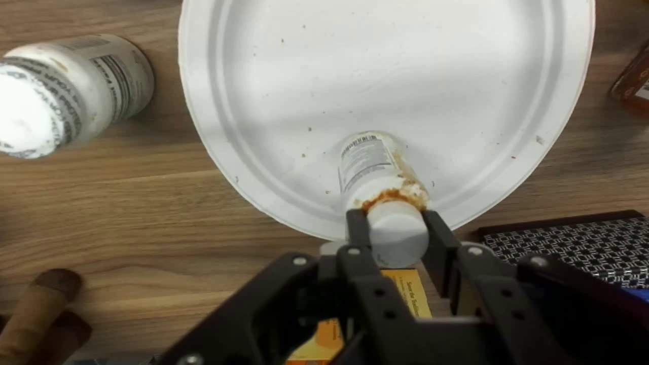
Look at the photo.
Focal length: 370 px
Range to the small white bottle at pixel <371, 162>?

The small white bottle at pixel <371, 162> sits about 0.183 meters away.

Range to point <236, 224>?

Point <236, 224> sits about 0.270 meters away.

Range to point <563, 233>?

Point <563, 233> sits about 0.243 meters away.

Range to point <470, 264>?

Point <470, 264> sits about 0.119 meters away.

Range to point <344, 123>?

Point <344, 123> sits about 0.234 meters away.

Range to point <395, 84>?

Point <395, 84> sits about 0.222 meters away.

